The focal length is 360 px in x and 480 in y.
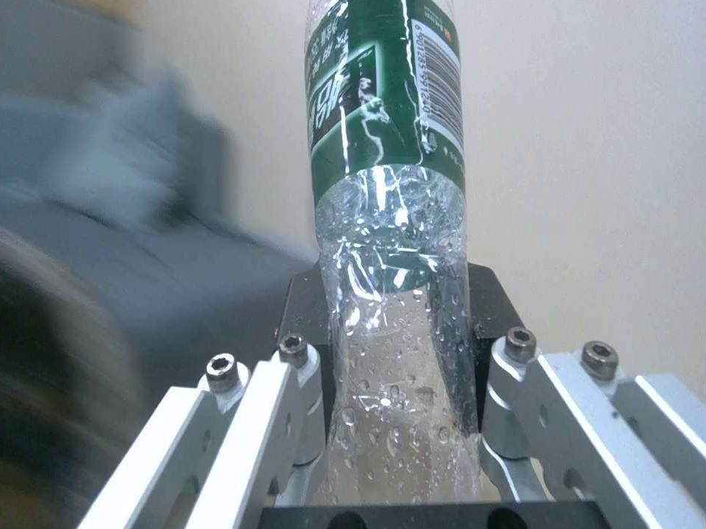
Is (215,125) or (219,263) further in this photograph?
(215,125)

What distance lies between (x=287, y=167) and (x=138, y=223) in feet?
1.185

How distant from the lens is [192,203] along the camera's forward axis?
114.9cm

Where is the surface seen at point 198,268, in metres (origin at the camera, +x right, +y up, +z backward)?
(-0.273, -0.005, -0.631)

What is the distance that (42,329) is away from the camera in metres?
0.435

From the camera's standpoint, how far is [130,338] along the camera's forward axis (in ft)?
1.691

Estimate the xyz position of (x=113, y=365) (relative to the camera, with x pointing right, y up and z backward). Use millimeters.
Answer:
(-337, -107, -502)

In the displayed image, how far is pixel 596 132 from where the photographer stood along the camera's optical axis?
0.542 metres

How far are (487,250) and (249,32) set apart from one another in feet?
2.378

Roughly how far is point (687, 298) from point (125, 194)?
1.191m

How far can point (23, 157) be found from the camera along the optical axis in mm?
1043

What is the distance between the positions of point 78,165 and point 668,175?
1.243 metres

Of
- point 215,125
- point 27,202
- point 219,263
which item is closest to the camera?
point 219,263

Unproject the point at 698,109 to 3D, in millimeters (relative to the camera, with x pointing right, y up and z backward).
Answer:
(455, 153, -468)

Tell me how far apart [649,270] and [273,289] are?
65.3 centimetres

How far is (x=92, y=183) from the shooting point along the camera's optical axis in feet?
3.012

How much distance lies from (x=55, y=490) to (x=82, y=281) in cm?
21.2

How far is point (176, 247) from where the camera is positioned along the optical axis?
0.702m

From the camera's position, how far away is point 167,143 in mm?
1069

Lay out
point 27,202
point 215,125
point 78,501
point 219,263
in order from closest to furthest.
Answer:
point 78,501
point 219,263
point 27,202
point 215,125

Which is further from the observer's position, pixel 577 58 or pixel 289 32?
pixel 289 32

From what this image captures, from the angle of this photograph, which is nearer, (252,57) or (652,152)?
(652,152)

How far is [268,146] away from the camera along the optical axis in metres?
0.975
